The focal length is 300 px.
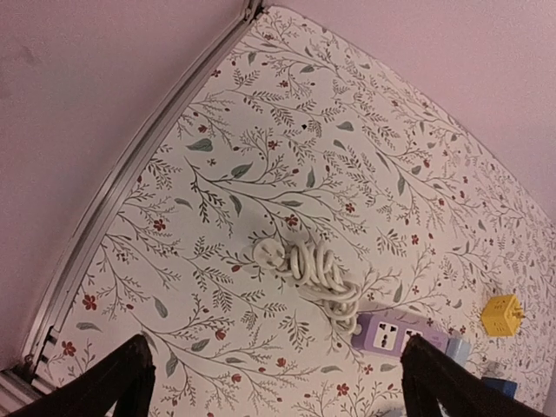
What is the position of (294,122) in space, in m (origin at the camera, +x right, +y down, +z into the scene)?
(0.028, -0.118, 0.421)

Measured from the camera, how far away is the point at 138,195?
32.7cm

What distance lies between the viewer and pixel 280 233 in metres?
0.368

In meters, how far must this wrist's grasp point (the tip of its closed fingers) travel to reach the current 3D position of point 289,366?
0.272

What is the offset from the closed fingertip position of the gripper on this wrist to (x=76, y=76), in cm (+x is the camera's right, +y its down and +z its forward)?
(-16.3, -15.7, 9.6)

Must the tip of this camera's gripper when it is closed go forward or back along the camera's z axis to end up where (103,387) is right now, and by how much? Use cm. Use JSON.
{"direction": "back", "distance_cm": 3.1}

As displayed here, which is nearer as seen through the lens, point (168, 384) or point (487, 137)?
point (168, 384)

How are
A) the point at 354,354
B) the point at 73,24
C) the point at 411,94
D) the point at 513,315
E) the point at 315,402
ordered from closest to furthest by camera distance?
the point at 73,24
the point at 315,402
the point at 354,354
the point at 513,315
the point at 411,94

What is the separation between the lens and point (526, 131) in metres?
0.477

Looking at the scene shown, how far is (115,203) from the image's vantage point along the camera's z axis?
0.317 metres

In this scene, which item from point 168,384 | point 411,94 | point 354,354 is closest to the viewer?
point 168,384

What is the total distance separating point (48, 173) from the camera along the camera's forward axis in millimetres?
212

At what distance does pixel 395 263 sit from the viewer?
40.8cm

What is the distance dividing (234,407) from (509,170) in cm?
78.4

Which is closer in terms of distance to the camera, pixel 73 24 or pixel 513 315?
pixel 73 24

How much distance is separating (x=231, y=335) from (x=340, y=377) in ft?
0.512

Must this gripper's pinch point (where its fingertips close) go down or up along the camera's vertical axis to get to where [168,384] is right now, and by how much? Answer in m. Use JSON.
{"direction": "down", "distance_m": 0.150}

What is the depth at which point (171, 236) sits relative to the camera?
326 mm

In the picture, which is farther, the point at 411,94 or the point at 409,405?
the point at 411,94

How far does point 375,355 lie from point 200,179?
0.334 metres

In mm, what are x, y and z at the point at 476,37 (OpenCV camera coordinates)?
(355, -294, 384)

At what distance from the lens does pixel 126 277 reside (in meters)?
0.297

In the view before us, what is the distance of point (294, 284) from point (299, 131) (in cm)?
21.4

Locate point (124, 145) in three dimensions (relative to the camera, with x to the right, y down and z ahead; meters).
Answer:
(-0.190, -0.073, 0.336)

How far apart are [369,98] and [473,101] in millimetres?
247

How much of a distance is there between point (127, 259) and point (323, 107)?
13.99 inches

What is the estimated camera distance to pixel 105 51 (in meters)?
0.209
